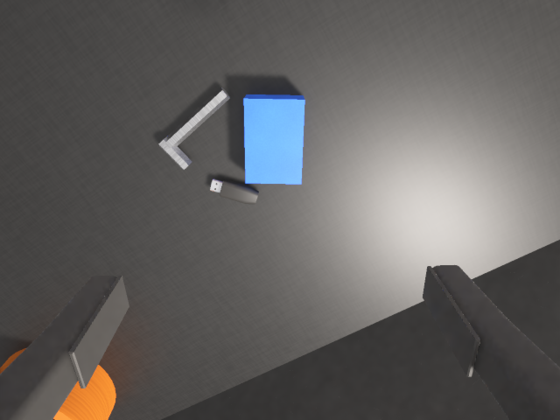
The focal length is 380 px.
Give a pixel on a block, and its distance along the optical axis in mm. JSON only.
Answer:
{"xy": [274, 138], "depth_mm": 219}

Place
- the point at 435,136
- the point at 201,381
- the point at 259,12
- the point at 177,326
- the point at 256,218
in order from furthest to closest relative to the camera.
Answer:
the point at 201,381 → the point at 177,326 → the point at 256,218 → the point at 435,136 → the point at 259,12

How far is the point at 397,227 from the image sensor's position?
26.2 cm

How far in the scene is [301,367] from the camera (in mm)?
801

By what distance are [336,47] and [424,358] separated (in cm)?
60.2

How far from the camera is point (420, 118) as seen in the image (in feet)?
0.762

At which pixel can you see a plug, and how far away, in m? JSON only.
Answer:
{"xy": [234, 191], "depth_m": 0.243}

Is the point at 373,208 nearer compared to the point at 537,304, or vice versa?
the point at 373,208

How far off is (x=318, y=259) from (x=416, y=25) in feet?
0.516

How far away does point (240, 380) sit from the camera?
0.320m

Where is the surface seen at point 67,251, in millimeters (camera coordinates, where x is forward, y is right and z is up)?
(271, -150, -29)

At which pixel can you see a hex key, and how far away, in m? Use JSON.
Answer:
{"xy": [191, 126], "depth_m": 0.228}

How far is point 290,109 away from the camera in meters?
0.213

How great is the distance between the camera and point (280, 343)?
303 mm

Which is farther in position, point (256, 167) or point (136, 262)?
point (136, 262)

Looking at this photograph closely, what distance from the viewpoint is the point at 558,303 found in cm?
61.0

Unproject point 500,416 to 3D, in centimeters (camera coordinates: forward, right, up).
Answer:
(52.3, 29.9, -28.0)

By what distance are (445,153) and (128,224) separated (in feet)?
0.701

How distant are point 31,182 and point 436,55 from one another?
26.2 centimetres

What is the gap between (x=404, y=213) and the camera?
0.258 m
